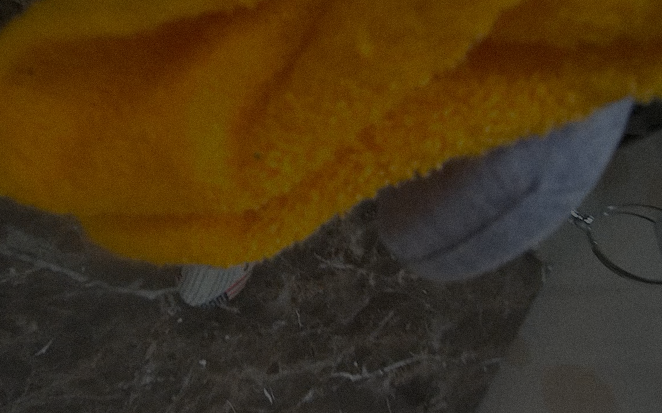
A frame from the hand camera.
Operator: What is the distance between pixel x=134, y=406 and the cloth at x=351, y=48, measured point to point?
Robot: 38.4cm
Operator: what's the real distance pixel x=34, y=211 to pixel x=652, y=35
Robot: 29.9cm
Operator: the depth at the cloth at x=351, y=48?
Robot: 6.3cm
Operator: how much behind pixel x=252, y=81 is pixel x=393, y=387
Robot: 50.8cm
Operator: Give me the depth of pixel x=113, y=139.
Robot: 6.4cm
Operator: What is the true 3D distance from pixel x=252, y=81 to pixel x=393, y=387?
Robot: 57.5cm
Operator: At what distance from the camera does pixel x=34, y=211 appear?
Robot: 23.6cm
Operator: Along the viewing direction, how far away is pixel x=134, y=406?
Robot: 34.2cm
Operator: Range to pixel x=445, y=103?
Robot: 7.3cm
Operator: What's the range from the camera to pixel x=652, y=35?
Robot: 6.6cm
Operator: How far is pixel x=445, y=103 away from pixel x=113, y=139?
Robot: 5.9cm
